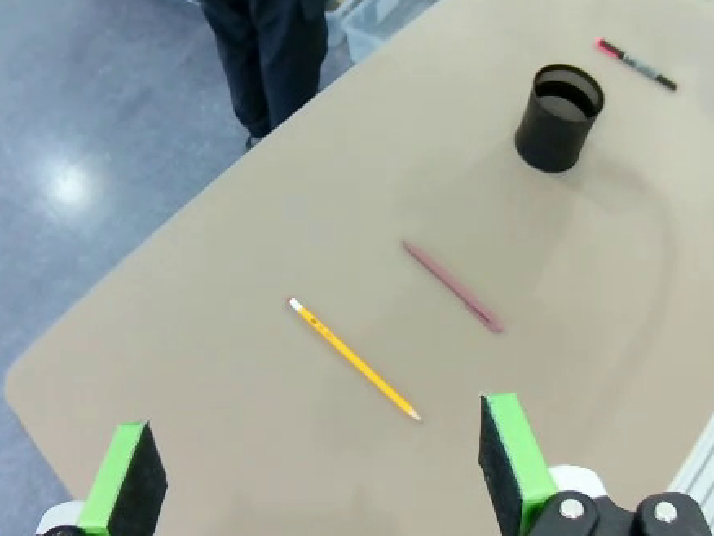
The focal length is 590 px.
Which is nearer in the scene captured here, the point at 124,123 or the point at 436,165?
the point at 436,165

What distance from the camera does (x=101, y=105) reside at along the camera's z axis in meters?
1.93

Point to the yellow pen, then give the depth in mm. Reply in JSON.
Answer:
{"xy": [354, 360], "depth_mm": 584}

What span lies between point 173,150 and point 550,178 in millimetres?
1450

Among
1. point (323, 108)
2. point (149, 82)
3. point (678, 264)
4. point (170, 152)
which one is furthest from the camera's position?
point (149, 82)

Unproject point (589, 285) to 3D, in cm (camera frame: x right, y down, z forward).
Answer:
(25.5, 2.0, 61.6)

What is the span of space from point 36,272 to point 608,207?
5.409 feet

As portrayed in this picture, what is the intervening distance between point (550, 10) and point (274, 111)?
0.86m

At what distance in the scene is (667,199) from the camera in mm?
657

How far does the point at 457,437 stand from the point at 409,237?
22.0cm

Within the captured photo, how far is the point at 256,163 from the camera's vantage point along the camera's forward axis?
0.69m

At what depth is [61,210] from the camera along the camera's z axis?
175.4 cm

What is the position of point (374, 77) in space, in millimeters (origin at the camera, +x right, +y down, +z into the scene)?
(24, -245, 735)

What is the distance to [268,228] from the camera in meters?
0.65

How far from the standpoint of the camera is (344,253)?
2.088 ft

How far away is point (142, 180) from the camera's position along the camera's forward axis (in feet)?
5.89

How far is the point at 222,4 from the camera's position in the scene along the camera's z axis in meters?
1.24

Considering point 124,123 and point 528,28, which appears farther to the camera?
point 124,123
